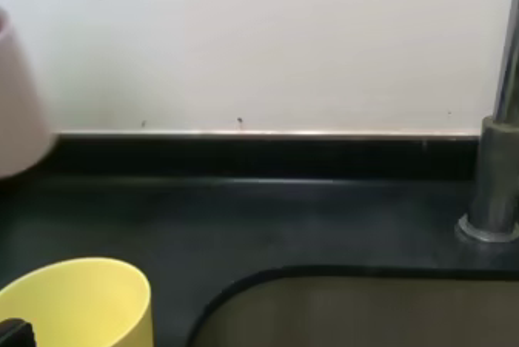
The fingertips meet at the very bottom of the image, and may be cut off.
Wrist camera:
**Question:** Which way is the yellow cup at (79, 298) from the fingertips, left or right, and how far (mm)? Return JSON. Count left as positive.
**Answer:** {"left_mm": 108}

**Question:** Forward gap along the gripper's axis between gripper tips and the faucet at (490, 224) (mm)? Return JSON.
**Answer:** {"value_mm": 269}

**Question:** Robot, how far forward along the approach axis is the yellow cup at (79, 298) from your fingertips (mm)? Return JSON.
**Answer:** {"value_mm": 127}

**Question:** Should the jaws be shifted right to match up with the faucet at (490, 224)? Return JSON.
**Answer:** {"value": true}

